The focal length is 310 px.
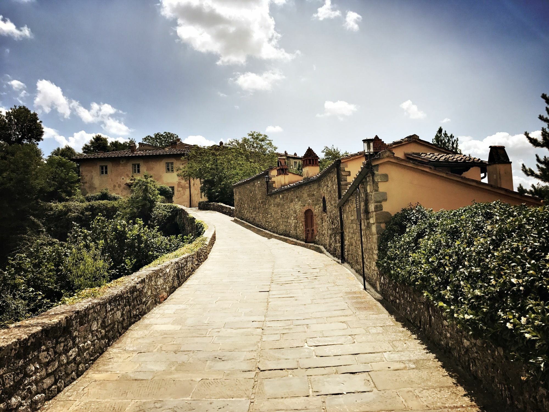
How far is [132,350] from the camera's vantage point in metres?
4.29

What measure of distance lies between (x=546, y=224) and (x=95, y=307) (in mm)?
5187

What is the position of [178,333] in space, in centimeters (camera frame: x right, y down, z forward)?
(-150, 200, 488)

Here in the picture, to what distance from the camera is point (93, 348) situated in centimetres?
402

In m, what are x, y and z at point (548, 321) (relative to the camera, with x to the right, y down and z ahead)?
(1.87, 0.79, 2.12)

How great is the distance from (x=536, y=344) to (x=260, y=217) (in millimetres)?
20367

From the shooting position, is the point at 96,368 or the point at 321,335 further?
the point at 321,335

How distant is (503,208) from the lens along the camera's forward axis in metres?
3.69

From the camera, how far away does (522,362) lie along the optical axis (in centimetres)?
231

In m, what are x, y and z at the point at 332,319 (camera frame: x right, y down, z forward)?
(0.99, 1.94, 5.32)

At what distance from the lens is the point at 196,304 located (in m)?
6.48

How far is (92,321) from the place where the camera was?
4102mm

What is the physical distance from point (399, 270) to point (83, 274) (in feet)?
28.5

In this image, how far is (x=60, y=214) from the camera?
28984 mm

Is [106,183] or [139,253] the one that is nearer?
[139,253]

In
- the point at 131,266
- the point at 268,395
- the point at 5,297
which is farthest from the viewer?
the point at 131,266

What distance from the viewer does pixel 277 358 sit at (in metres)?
3.90

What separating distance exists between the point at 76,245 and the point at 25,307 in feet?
10.3

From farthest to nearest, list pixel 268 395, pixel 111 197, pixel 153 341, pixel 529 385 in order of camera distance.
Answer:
1. pixel 111 197
2. pixel 153 341
3. pixel 268 395
4. pixel 529 385

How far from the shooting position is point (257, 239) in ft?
58.5

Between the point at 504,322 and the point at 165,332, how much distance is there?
447cm

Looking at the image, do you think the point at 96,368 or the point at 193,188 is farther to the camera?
the point at 193,188

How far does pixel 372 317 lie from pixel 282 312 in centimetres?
162
